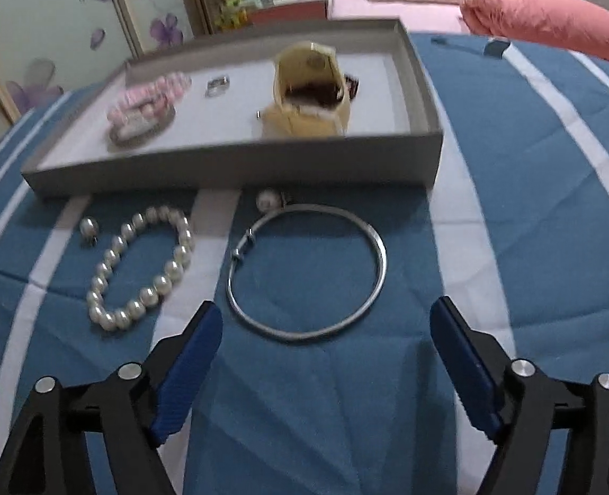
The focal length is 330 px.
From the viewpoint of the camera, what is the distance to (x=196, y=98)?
0.267 m

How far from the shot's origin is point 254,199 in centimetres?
17.9

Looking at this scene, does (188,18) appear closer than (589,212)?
No

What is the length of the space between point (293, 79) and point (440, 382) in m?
0.219

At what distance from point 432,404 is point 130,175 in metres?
0.205

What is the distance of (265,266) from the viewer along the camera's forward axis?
15.3 cm

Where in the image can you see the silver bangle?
(305, 271)

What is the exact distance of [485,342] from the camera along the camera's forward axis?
0.266ft

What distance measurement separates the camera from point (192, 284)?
6.06 inches

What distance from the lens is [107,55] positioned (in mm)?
1057

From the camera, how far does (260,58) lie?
0.292 meters

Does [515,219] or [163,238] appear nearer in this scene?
[515,219]

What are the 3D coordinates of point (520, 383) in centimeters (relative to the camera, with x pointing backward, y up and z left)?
(-6.2, -3.5, -5.2)

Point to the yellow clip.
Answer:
(305, 100)

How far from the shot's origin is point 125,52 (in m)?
1.163

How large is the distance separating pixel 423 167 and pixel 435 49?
21.0 centimetres

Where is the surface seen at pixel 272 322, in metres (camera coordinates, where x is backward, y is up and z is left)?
(-0.137, -0.032, 0.014)

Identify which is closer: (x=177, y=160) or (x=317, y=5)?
(x=177, y=160)

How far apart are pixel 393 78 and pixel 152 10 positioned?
172.6 centimetres
